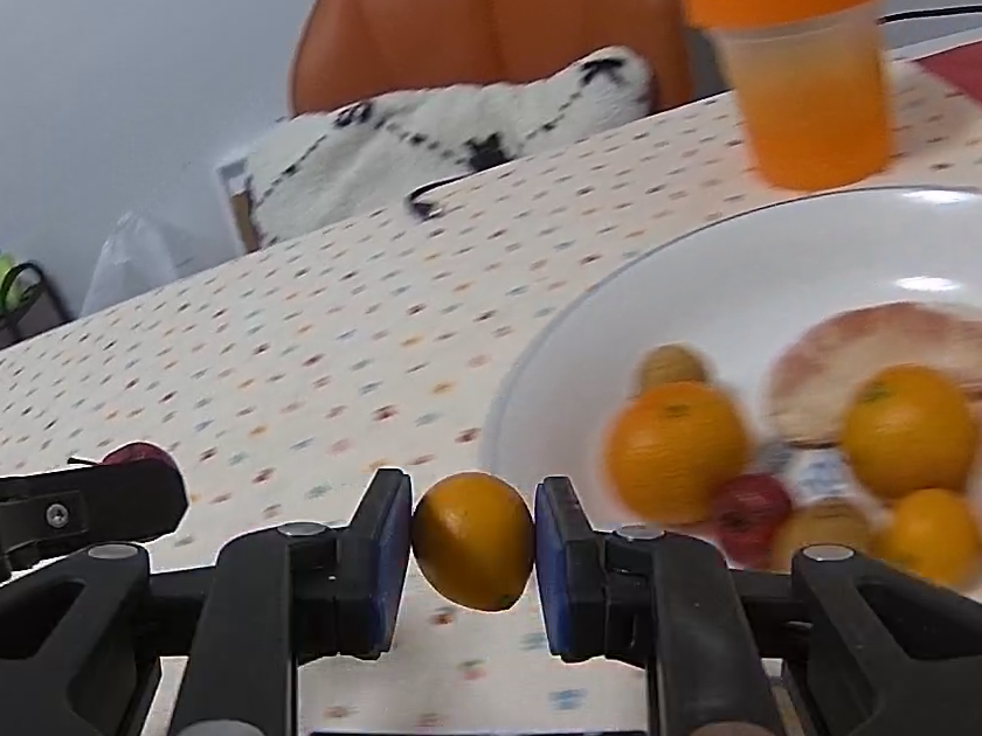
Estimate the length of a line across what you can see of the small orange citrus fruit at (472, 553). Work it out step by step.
Actual size ≈ 2.1 cm
Edge pixels: (472, 472), (472, 609)
Apparent size = 609 - 472 = 137 px
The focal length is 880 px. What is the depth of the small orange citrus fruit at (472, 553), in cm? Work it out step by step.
Depth = focal length · actual size / apparent size = 880 · 2.1 / 137 = 13.5 cm
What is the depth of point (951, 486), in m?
0.195
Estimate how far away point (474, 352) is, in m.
0.378
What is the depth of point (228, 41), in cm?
171.5
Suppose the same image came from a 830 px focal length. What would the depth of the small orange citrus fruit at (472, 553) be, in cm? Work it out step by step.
Depth = focal length · actual size / apparent size = 830 · 2.1 / 137 = 12.7 cm
